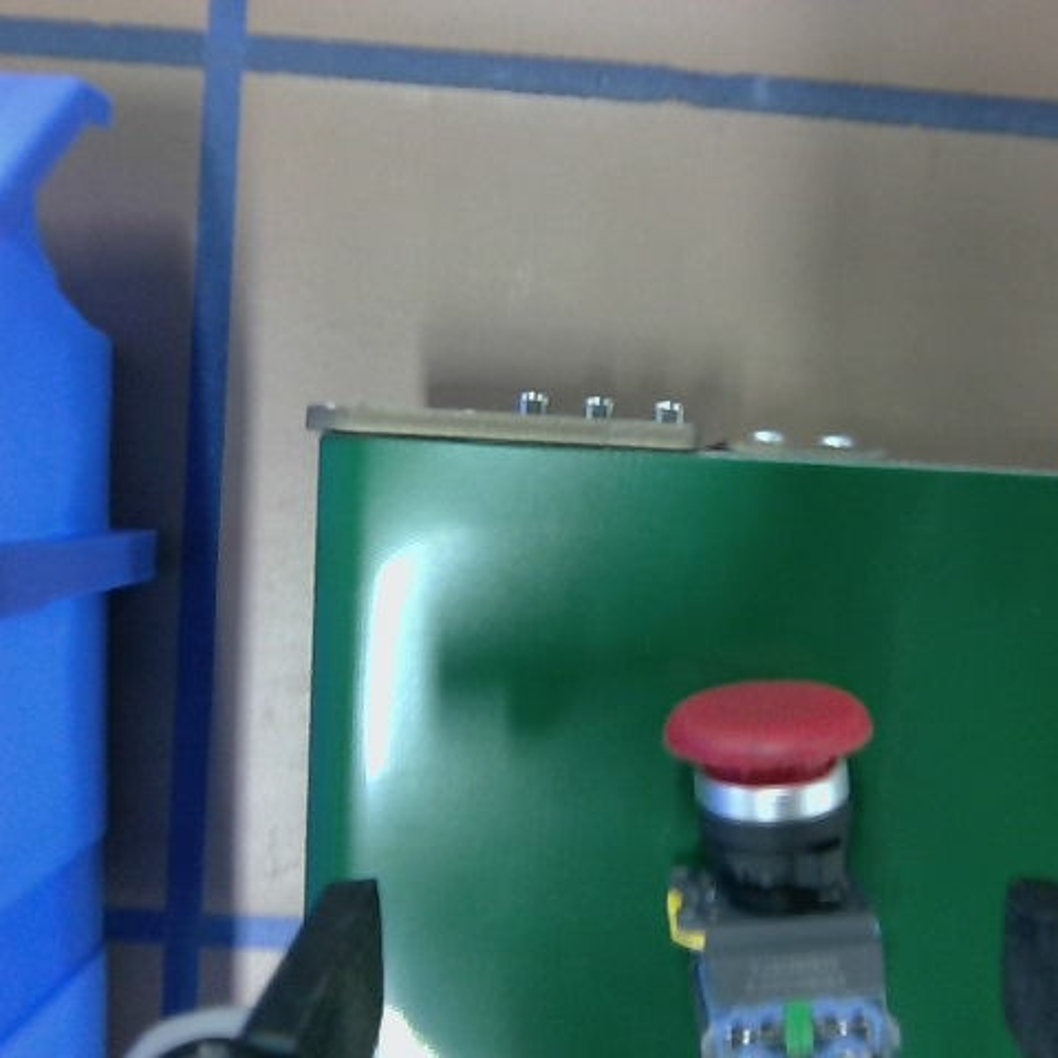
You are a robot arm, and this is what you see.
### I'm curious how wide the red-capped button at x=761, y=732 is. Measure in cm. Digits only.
2.1

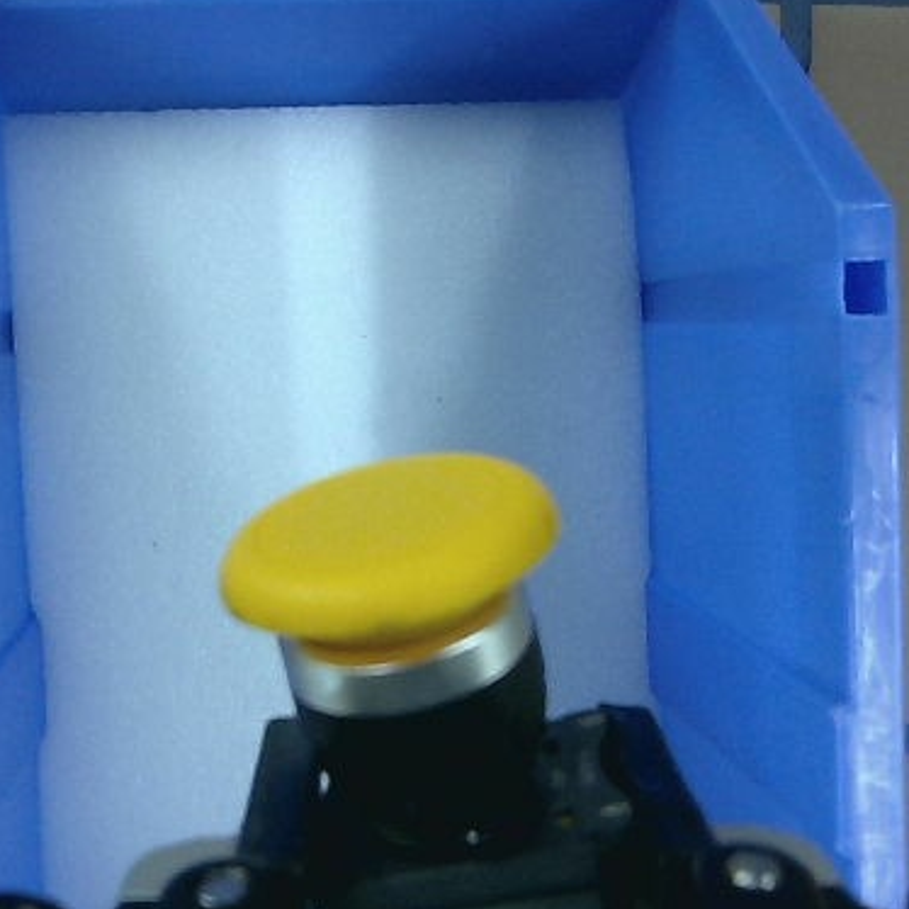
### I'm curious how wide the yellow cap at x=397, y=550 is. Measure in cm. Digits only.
4.4

